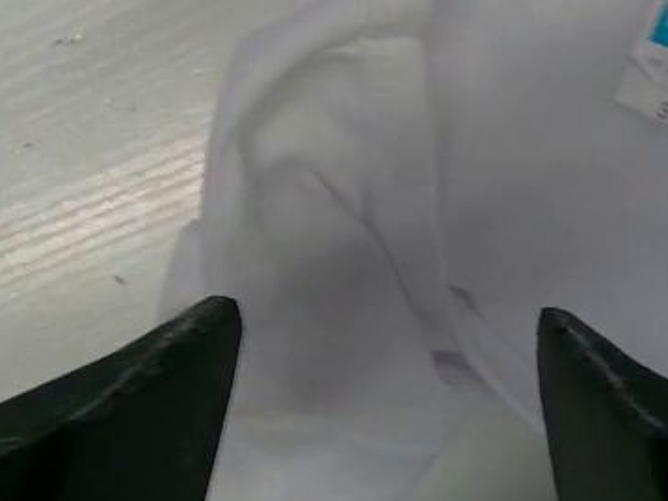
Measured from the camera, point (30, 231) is 0.243 m away.
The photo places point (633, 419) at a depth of 0.084 m.
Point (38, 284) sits 0.244 m from the camera.
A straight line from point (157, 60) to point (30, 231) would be 0.068 m long.
